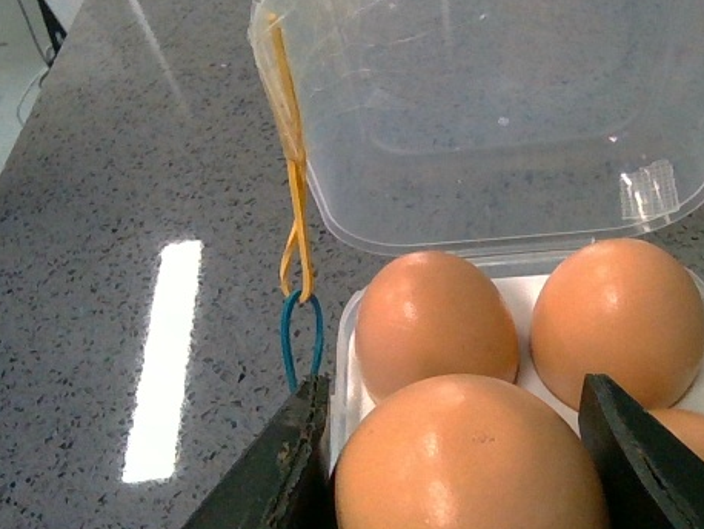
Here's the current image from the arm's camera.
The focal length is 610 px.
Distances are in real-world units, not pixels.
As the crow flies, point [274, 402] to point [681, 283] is thirteen centimetres.
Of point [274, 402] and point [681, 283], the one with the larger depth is point [274, 402].
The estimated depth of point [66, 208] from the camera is twenty-eight centimetres.
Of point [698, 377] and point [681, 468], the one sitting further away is point [698, 377].
